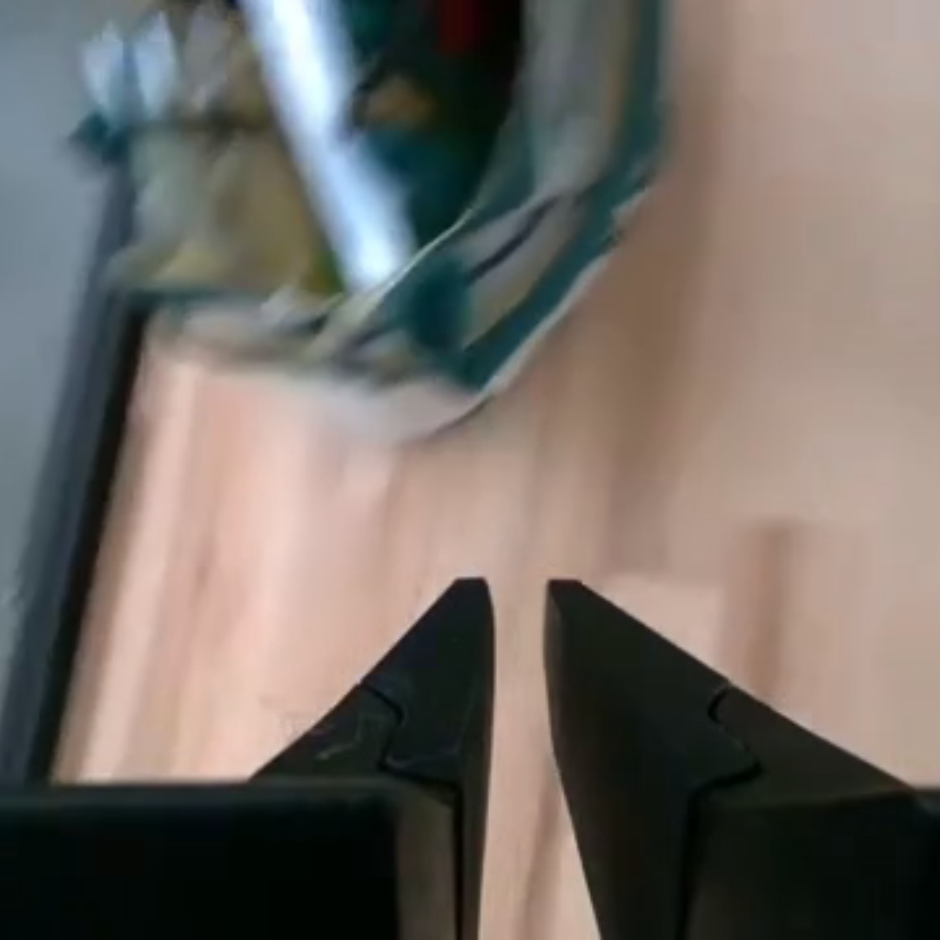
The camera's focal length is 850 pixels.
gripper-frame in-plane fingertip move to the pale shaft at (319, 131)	left: 40mm, up: 64mm
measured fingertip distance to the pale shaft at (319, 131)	139mm
